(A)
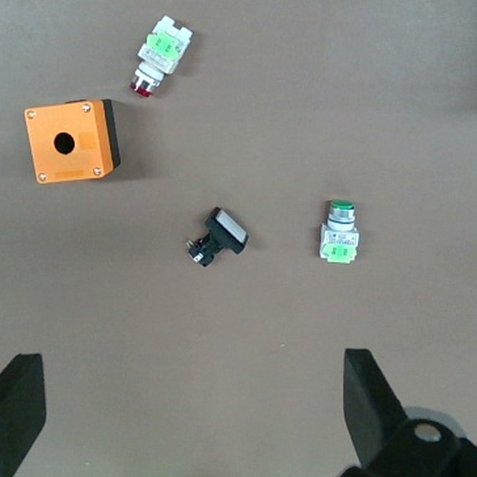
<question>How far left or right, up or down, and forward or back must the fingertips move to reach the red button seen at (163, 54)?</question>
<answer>5.8 cm to the left, 14.8 cm up, 37.0 cm forward</answer>
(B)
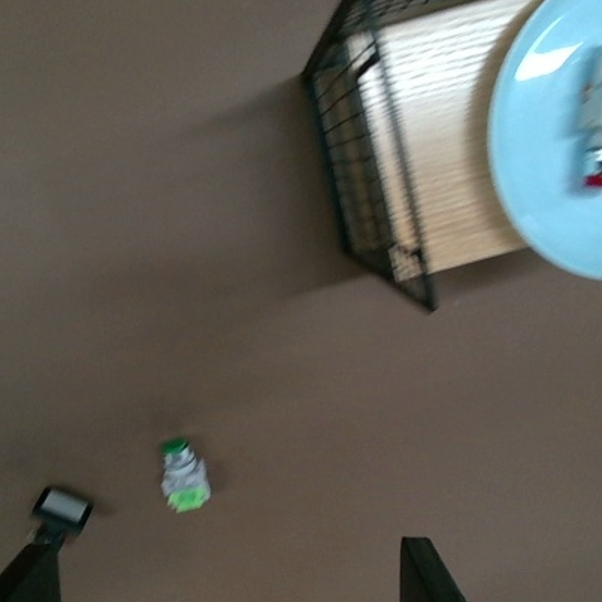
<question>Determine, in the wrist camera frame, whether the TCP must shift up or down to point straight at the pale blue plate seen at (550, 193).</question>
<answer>Up</answer>
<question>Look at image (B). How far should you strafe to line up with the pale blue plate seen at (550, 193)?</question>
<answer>18.7 cm to the right</answer>
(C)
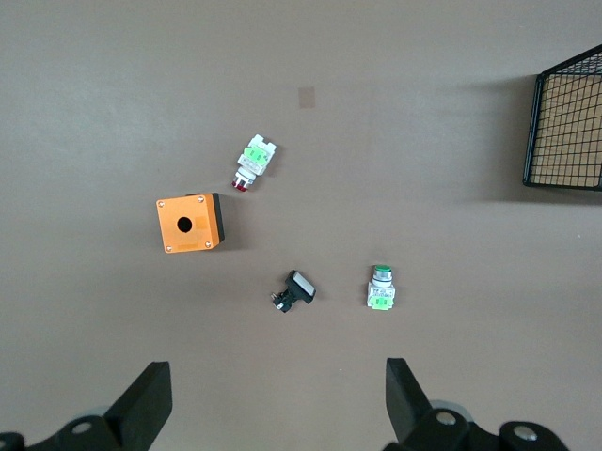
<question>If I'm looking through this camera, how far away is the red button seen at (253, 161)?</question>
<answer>52.6 cm</answer>
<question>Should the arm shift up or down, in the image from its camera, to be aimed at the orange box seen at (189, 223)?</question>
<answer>Up</answer>
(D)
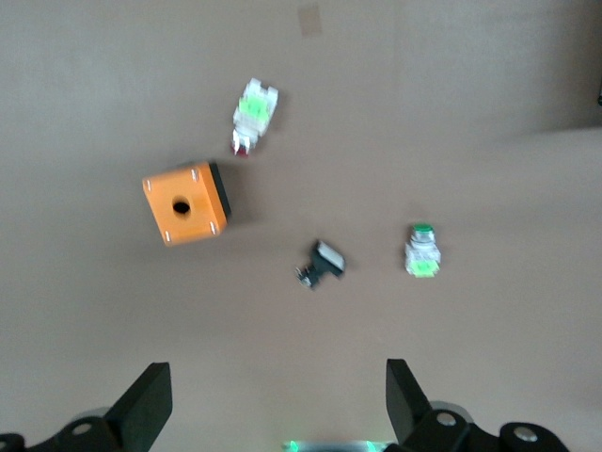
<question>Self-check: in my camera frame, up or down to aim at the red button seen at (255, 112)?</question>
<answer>Up</answer>
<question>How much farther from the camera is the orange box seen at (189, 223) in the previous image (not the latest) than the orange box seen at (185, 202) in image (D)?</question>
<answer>8.8 cm</answer>
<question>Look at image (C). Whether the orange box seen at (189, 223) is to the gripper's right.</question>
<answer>No</answer>
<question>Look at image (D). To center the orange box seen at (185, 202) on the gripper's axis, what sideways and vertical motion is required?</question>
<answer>12.7 cm to the left, 7.2 cm up</answer>
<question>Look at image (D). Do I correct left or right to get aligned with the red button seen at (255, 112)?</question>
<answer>Left</answer>
